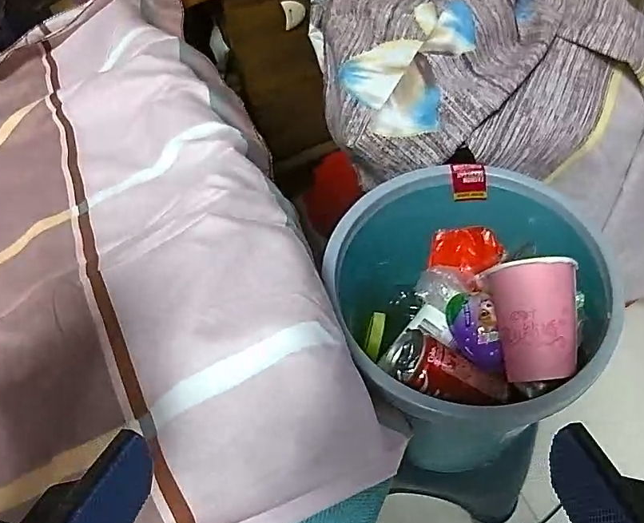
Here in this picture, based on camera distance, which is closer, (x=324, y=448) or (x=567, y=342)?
(x=324, y=448)

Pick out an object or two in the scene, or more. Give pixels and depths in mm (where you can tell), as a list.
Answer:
- pink paper cup [534,318]: 315 mm
- blue-grey trash bin [337,275]: 370 mm
- small stool [470,488]
- red can [443,363]: 340 mm

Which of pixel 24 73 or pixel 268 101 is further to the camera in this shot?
pixel 268 101

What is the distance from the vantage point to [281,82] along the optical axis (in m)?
0.74

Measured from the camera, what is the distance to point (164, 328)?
274 mm

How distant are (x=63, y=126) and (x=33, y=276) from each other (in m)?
0.20

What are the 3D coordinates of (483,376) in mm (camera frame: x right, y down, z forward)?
(123, 87, 352)

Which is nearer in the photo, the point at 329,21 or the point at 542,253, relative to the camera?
the point at 542,253

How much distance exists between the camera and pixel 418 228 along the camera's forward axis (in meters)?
0.45

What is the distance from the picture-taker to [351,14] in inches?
19.10

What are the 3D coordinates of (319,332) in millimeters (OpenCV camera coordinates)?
(-2, 40, 274)

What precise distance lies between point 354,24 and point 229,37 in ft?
0.81

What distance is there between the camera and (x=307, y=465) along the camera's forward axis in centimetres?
22.0

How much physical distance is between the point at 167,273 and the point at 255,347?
7.9 cm

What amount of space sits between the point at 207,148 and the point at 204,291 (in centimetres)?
12.6

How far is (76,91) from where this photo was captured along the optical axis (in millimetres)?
442

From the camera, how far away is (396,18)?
0.45m

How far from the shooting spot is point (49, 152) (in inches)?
16.73
